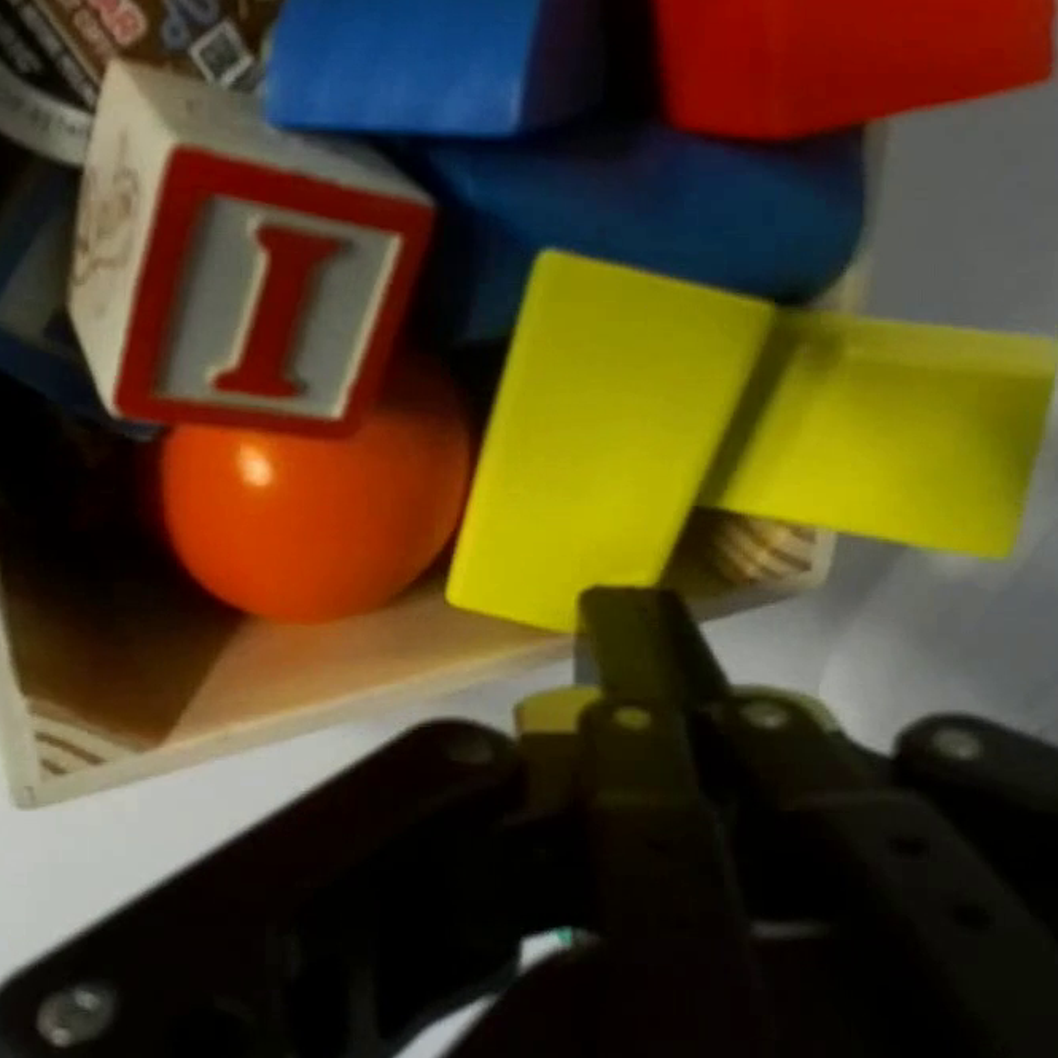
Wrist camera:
If the red block @ column 818, row 35 and the letter block @ column 252, row 234 were packed into a tray keeping their left-to-right order from the photo, which end would the letter block @ column 252, row 234 go in, left or right?
Left
If a push sent the yellow block @ column 634, row 346 sliding toward the red block @ column 818, row 35, which direction would it head from the camera's viewpoint, left or right?
Right
To crop this photo so the yellow block @ column 634, row 346 is cut out but the orange ball @ column 309, row 521 stays in, which side should be trimmed: right or left?
Right
